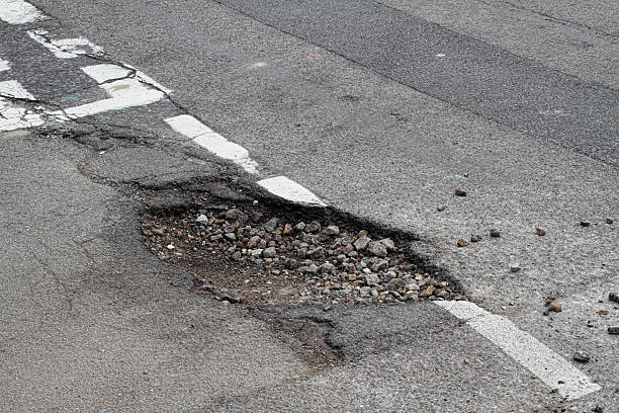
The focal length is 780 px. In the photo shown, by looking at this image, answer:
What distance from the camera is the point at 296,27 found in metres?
9.43

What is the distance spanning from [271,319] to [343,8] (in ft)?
21.5

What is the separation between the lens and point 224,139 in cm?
671

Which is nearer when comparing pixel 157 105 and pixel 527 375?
pixel 527 375

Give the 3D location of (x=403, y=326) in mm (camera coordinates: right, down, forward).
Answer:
(522, 668, 4328)

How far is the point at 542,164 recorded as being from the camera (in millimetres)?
6207

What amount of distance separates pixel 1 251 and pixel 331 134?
295 centimetres

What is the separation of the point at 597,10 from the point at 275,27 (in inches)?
163

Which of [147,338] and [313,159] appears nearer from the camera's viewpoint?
[147,338]

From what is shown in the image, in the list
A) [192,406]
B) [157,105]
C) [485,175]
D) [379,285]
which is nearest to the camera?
[192,406]

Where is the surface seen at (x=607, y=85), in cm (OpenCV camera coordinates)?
(295, -120, 770)

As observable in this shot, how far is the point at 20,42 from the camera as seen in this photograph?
8898 mm

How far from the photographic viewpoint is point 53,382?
3984 mm

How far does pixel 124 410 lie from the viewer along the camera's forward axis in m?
3.78

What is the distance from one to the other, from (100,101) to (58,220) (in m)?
2.24

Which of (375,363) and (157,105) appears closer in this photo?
(375,363)

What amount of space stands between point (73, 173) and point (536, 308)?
370cm

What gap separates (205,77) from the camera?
8000 mm

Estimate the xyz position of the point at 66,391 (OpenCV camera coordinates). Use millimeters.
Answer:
(-1228, 932, 3920)

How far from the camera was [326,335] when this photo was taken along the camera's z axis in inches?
169

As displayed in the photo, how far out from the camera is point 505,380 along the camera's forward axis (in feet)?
12.8

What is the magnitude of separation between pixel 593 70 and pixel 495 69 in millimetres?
1014

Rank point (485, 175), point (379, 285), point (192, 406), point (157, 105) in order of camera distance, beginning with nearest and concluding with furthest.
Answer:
point (192, 406)
point (379, 285)
point (485, 175)
point (157, 105)
